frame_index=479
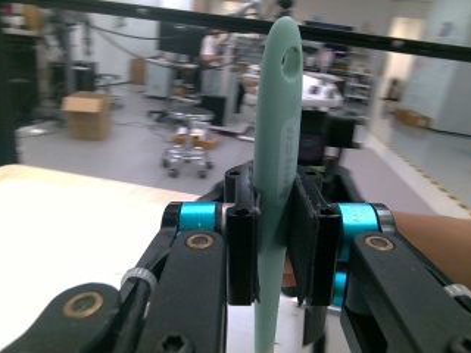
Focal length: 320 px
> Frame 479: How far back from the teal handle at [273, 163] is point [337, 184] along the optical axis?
Around 11.6 cm.
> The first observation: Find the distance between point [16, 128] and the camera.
Around 127.0 cm.
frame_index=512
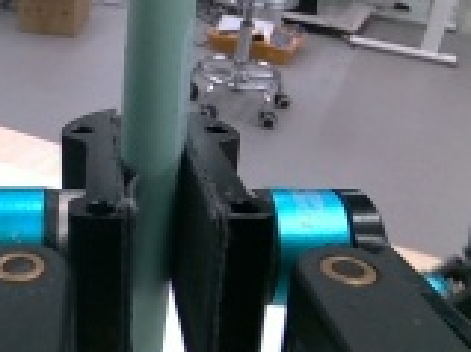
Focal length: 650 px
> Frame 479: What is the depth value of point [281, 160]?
Around 9.3 cm.
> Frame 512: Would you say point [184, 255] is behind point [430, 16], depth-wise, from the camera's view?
No.
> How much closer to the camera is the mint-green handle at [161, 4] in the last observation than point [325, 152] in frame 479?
11.9 cm.
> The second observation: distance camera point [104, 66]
Around 259.5 cm.
